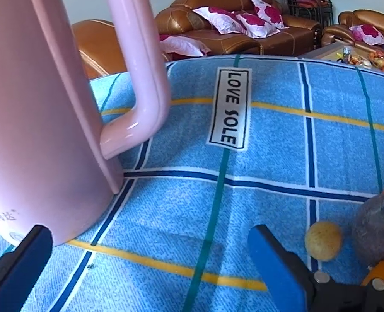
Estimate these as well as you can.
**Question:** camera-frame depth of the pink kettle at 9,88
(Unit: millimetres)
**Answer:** Relative to the camera, the pink kettle at 9,88 sits at a depth of 92 mm.

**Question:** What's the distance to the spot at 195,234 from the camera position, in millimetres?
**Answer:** The distance between the lens and the spot at 195,234 is 155 mm.

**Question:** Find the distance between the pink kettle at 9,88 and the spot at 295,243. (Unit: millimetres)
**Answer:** The distance from the pink kettle at 9,88 to the spot at 295,243 is 197 mm.

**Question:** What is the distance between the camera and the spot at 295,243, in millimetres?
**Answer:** Along the camera's viewing axis, the spot at 295,243 is 142 mm out.

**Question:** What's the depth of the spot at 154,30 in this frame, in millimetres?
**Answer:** The camera's distance to the spot at 154,30 comes out to 122 mm.

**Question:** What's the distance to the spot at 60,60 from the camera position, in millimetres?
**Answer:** Looking through the camera, the spot at 60,60 is about 113 mm away.

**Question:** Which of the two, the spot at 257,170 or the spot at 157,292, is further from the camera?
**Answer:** Checking the spot at 257,170 against the spot at 157,292, the farther from the camera turns out to be the spot at 257,170.

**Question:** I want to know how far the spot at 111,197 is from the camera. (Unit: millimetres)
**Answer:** The spot at 111,197 sits 185 mm from the camera.

